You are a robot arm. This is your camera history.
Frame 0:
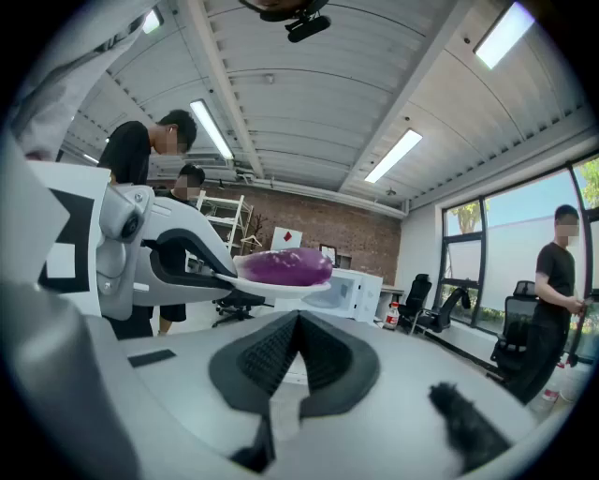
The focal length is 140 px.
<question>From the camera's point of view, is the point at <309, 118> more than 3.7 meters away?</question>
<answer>Nope</answer>
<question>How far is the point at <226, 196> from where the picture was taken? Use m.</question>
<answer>3.06 meters</answer>
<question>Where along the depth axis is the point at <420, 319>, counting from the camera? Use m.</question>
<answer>1.53 meters</answer>
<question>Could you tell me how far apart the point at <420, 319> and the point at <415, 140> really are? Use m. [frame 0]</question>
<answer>2.34 meters</answer>
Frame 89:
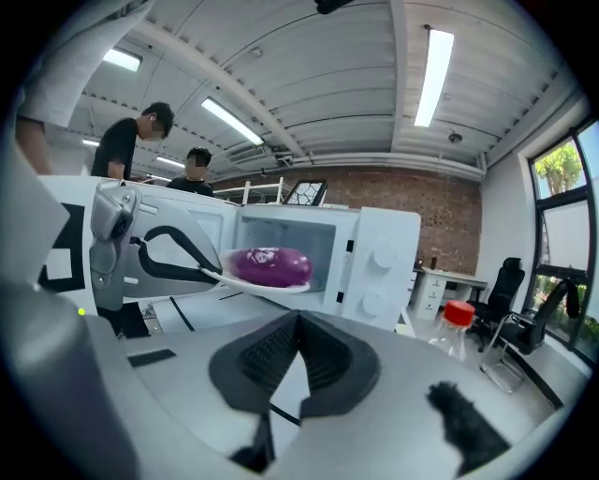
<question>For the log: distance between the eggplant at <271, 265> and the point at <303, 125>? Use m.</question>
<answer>2.65 meters</answer>
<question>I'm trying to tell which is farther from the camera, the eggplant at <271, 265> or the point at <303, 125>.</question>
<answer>The point at <303, 125></answer>
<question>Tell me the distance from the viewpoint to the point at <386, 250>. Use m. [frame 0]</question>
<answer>3.19 meters</answer>
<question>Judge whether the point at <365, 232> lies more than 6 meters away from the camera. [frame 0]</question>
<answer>Nope</answer>
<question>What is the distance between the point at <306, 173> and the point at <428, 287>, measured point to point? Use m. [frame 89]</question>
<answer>3.09 meters</answer>
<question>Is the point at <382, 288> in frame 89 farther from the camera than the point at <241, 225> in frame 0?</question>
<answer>Nope</answer>
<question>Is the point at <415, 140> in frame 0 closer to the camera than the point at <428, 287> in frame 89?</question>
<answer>Yep</answer>
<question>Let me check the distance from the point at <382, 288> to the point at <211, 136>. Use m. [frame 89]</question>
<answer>3.62 meters</answer>
